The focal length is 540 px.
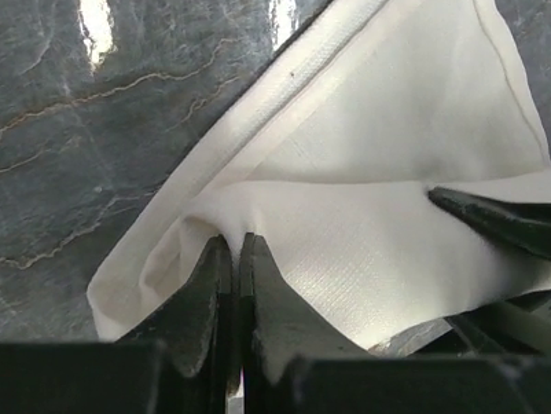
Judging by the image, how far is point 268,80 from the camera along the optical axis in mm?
160

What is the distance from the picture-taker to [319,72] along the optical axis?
0.559 feet

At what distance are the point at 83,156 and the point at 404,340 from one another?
188 millimetres

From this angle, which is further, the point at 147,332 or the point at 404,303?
the point at 404,303

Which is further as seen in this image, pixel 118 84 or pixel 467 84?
pixel 467 84

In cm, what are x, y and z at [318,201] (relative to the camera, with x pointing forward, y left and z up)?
(17.1, -1.3, 0.2)

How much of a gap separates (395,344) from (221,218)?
0.148 metres

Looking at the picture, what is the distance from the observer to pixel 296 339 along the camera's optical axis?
0.263ft

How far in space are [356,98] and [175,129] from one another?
0.067 meters

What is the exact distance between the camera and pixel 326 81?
17.2cm

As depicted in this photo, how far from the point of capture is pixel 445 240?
18.8 centimetres

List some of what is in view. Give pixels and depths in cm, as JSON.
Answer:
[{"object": "triangle", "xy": [401, 110], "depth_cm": 19.7}]

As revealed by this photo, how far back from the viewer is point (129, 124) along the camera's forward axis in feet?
0.463

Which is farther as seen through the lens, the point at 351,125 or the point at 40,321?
the point at 351,125

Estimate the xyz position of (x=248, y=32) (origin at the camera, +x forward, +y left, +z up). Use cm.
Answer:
(15.1, 0.8, 5.0)

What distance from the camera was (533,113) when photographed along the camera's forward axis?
245mm

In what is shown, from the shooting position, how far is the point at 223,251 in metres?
0.128
